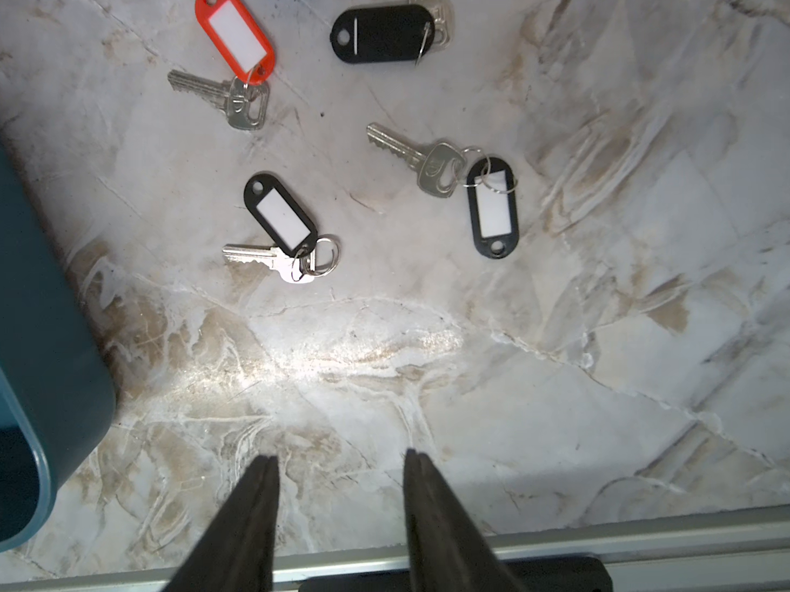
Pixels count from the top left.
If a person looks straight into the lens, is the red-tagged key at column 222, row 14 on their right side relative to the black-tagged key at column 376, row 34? yes
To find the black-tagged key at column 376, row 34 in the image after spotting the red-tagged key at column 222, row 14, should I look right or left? right
